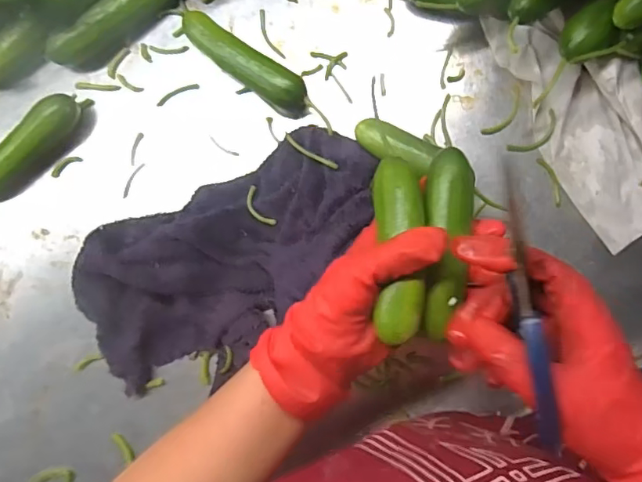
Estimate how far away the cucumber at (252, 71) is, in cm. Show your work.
Endpoints: (181, 22), (307, 107)
Actual span ~ 13.4 cm
Span in the image = sqrt((307 - 181)**2 + (107 - 22)**2) = 152 px
Focal length ~ 510 px
Distance = focal length * actual span / span in the image = 510 * 13.4 / 152 = 45.0 cm
